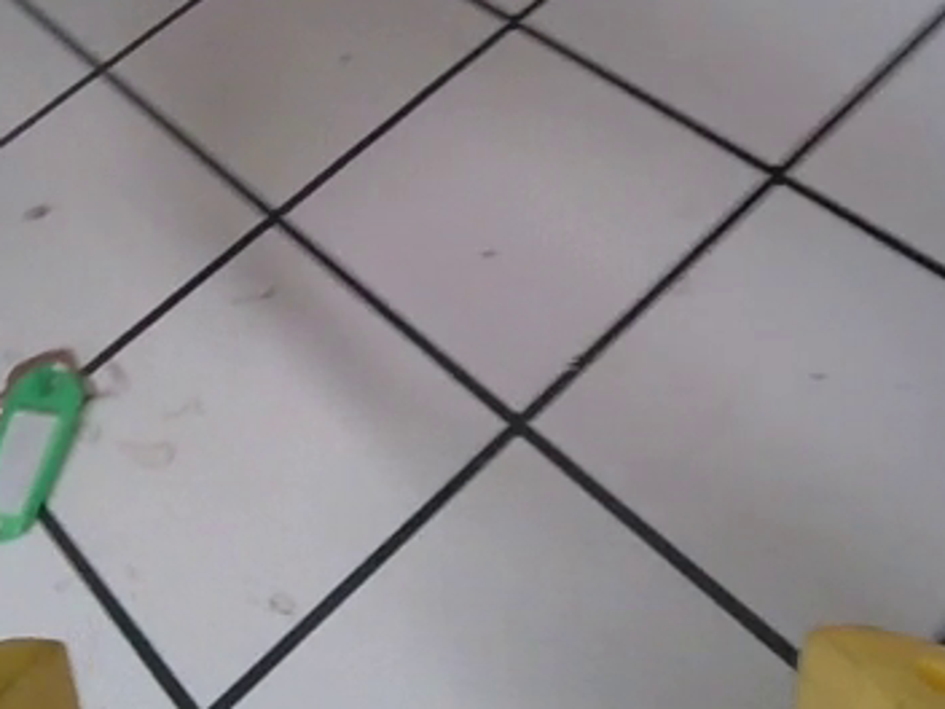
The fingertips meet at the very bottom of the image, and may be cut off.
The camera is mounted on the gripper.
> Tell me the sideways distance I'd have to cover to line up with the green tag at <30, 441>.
10.3 centimeters to the left
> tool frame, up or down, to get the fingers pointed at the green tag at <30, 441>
down
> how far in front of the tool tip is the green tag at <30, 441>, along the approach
~16.6 centimeters
